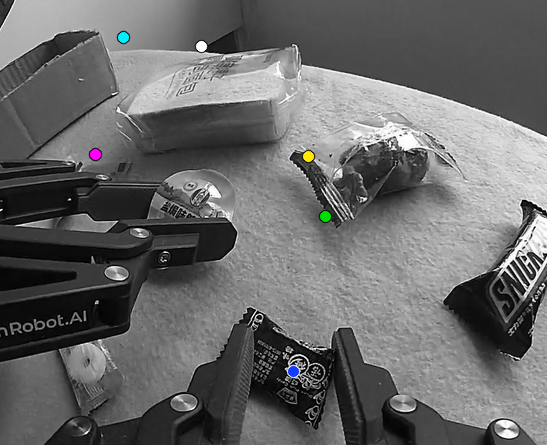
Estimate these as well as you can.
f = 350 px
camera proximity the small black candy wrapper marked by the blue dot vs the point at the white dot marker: The small black candy wrapper marked by the blue dot.
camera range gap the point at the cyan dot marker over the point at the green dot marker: 34.6 cm.
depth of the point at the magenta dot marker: 23.3 cm.
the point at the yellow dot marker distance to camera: 18.2 cm.
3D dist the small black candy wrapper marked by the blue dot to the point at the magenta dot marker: 21.2 cm.
